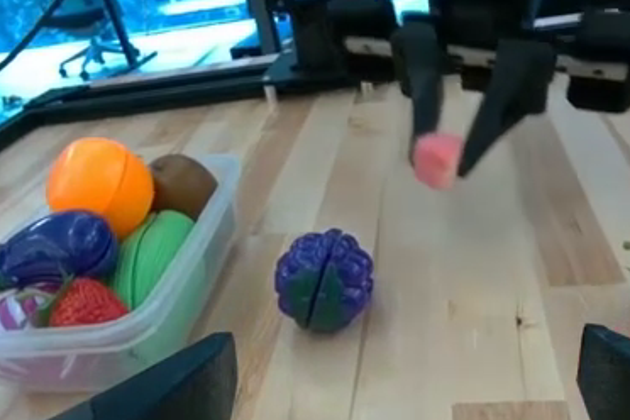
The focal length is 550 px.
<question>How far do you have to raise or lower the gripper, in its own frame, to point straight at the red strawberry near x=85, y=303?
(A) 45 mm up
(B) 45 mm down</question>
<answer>(B) 45 mm down</answer>
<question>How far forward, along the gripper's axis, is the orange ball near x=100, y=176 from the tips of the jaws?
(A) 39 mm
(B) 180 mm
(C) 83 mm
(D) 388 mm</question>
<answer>(B) 180 mm</answer>
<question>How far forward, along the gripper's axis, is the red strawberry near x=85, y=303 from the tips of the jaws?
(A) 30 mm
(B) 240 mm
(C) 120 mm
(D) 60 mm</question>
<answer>(C) 120 mm</answer>
